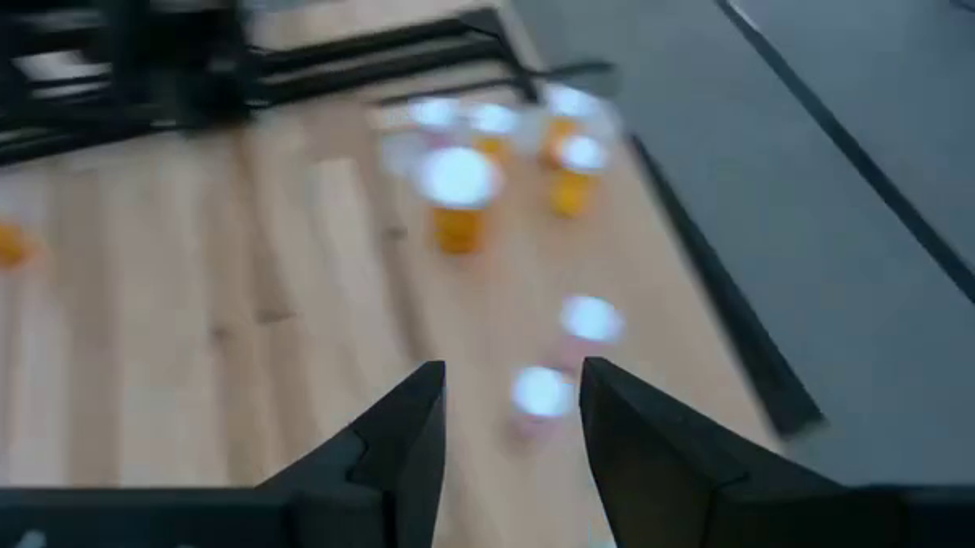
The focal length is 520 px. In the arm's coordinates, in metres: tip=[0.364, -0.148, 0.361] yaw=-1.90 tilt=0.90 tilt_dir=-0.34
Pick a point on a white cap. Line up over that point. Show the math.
White cap: pixel (456, 178)
Spot straight below the gripper: (473, 545)
Error right in the picture: about -0.016 m
Error up in the picture: about 0.187 m
Picture right, in the arm's axes = (cos(yaw), sin(yaw)) = (cos(-1.90), sin(-1.90)) = (-0.323, -0.946)
Picture up, in the arm's axes = (-sin(yaw), cos(yaw)) = (0.946, -0.323)
Move = error right * picture right + error up * picture up = -0.016 * (-0.323, -0.946) + 0.187 * (0.946, -0.323) = (0.182, -0.045) m
New position = tip + move = (0.364, -0.148) + (0.182, -0.045) = (0.546, -0.193) m
Distance to move = sqrt(0.182^2 + (-0.045)^2) = 0.187 m
Lined up to begin with (within 0.02 m)? 0.187 >= 0.02, so no
